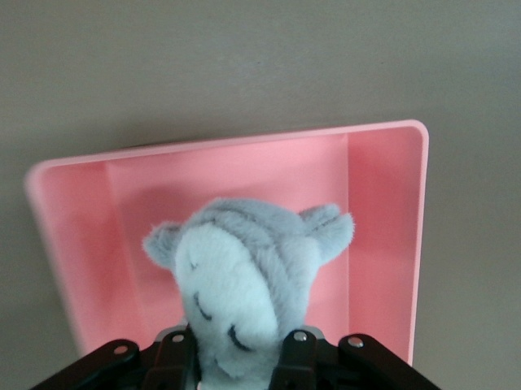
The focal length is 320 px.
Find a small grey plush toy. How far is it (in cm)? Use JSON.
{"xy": [245, 259], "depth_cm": 11.8}
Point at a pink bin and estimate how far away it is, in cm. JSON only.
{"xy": [98, 202], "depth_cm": 25.6}
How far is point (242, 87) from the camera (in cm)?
26.4
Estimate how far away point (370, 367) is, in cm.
9.6
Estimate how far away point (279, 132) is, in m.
0.280
